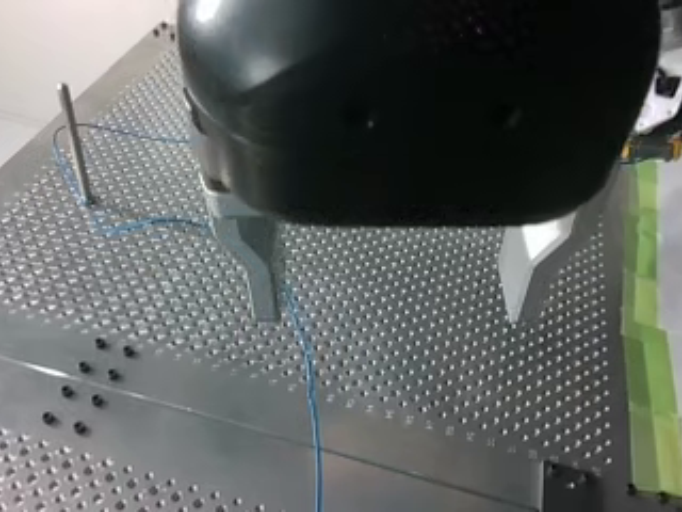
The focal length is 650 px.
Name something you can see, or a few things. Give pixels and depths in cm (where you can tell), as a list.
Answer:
- blue cable [312,395]
- upright post [75,139]: 74.1 cm

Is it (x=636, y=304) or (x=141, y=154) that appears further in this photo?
(x=141, y=154)

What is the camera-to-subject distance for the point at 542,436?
624mm

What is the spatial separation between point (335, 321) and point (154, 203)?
11.28 inches

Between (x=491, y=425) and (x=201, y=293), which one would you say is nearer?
(x=491, y=425)

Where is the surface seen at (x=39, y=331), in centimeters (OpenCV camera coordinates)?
(-30.4, 7.6, 65.7)

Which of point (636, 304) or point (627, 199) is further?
point (627, 199)

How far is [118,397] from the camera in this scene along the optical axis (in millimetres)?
610

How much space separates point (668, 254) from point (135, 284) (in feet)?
2.188

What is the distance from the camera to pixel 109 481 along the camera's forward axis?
55.2cm

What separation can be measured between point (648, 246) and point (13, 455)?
30.24 inches

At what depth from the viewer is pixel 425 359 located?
2.227ft

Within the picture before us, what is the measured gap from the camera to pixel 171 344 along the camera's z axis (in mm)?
661

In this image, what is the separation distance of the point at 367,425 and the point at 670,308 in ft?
1.352

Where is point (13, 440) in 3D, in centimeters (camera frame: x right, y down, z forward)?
(-28.7, 16.2, 57.0)

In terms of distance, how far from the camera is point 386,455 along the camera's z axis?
0.593m

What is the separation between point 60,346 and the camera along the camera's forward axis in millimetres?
646

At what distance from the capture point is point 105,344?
653 mm
